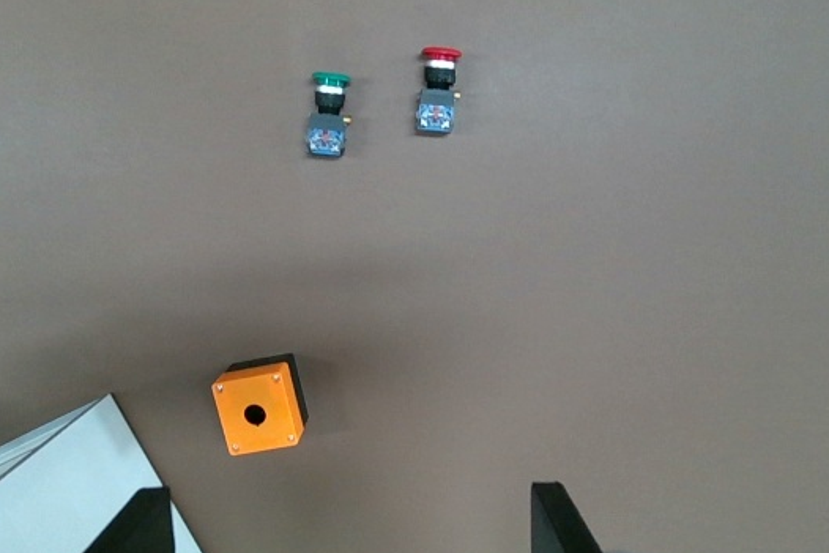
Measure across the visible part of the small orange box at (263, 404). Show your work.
Real span: about 8.4 cm
Edges: (220, 415), (302, 395)
Span in the image = sqrt((302 - 220)^2 + (415 - 395)^2) = 84 px
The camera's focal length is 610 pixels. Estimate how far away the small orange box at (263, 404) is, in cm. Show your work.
Depth = focal length * real span / span in the image = 610 * 8.4 / 84 = 61.0 cm
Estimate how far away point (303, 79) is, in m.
0.602
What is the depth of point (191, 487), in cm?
69.0
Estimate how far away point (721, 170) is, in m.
0.601
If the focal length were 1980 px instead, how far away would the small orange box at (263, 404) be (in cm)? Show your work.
Depth = focal length * real span / span in the image = 1980 * 8.4 / 84 = 198.0 cm
